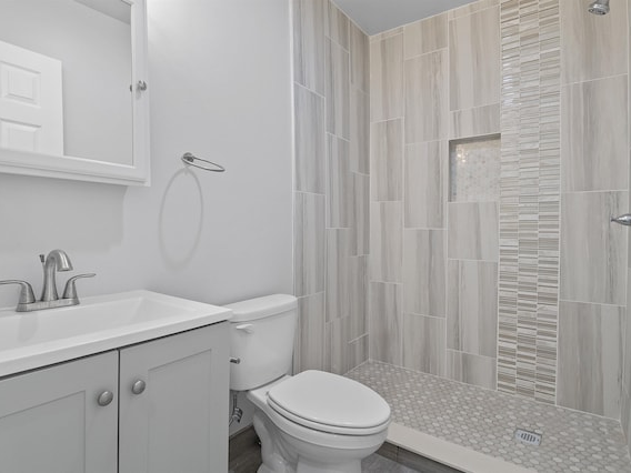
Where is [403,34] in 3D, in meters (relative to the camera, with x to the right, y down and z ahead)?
(0.62, -1.41, 2.54)

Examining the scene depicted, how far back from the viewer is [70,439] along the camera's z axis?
2.41ft

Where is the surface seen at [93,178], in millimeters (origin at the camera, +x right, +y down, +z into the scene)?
(-702, -185, 1125)

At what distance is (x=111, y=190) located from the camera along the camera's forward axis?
1215 mm

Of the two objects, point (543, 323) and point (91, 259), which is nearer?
point (91, 259)

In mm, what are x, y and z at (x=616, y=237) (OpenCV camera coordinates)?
(1582, 3, 1934)

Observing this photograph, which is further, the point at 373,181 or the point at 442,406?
the point at 373,181

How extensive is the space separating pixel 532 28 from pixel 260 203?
1.87m

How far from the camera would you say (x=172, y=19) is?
139cm

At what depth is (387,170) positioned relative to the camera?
264 centimetres

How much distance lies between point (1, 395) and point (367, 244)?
2.27m

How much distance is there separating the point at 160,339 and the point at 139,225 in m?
0.56

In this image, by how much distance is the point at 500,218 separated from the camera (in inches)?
87.6

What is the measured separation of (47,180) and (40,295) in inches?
13.6

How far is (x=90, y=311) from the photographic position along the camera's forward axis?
3.50ft

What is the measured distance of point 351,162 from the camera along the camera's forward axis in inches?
98.4

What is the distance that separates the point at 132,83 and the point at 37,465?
3.64 ft

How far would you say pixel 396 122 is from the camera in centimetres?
260

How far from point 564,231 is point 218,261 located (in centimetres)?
189

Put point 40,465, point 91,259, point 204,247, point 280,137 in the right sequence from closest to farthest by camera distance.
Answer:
point 40,465
point 91,259
point 204,247
point 280,137

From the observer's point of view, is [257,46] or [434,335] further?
[434,335]

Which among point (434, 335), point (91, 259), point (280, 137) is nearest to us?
point (91, 259)

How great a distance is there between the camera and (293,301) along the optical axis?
166cm
